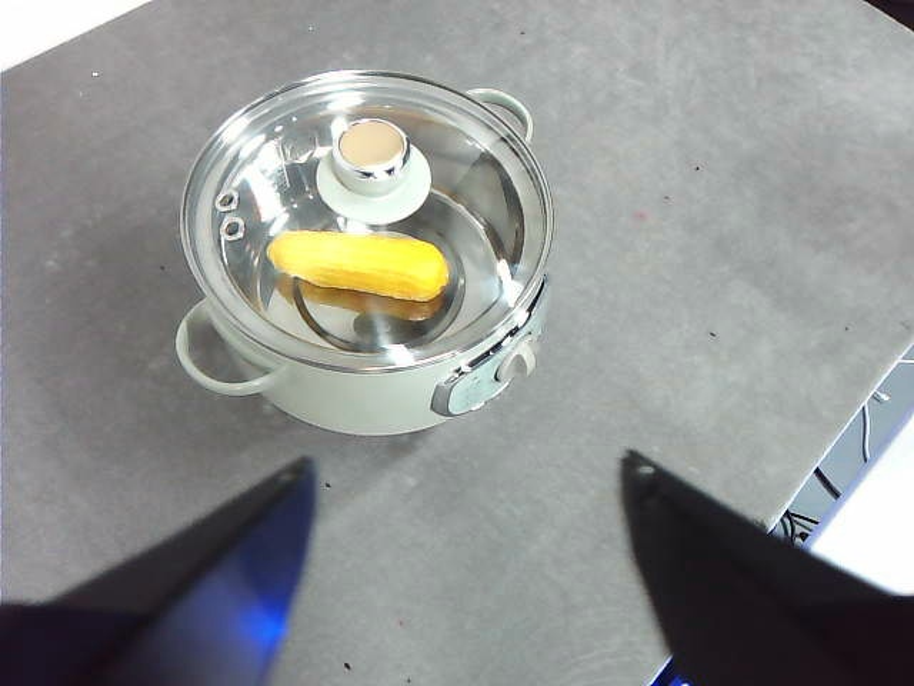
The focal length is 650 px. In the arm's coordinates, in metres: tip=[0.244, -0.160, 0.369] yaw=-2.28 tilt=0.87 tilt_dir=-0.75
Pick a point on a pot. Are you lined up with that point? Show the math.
Pot: pixel (366, 393)
Going straight down, the gripper lands at: (442, 637)
Offset right in the image: about -0.051 m
Offset up in the image: about 0.127 m
Image right, in the arm's axes = (cos(yaw), sin(yaw)) = (cos(-2.28), sin(-2.28)) = (-0.651, -0.759)
Image up, in the arm's axes = (-sin(yaw), cos(yaw)) = (0.759, -0.651)
Move = offset right * image right + offset up * image up = -0.051 * (-0.651, -0.759) + 0.127 * (0.759, -0.651) = (0.130, -0.044) m
Target = tip + move = (0.244, -0.160) + (0.130, -0.044) = (0.374, -0.204) m
Distance to move = sqrt(0.130^2 + (-0.044)^2) = 0.137 m
Lined up (within 0.02 m)? 0.137 >= 0.02, so no
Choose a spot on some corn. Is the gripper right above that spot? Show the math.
Corn: pixel (357, 265)
Going straight down, the gripper lands at: (442, 637)
Offset right in the image: about -0.064 m
Offset up in the image: about 0.225 m
Image right, in the arm's axes = (cos(yaw), sin(yaw)) = (cos(-2.28), sin(-2.28)) = (-0.651, -0.759)
Image up, in the arm's axes = (-sin(yaw), cos(yaw)) = (0.759, -0.651)
Move = offset right * image right + offset up * image up = -0.064 * (-0.651, -0.759) + 0.225 * (0.759, -0.651) = (0.212, -0.098) m
Target = tip + move = (0.244, -0.160) + (0.212, -0.098) = (0.456, -0.258) m
Distance to move = sqrt(0.212^2 + (-0.098)^2) = 0.234 m
Lined up (within 0.02 m)? 0.234 >= 0.02, so no
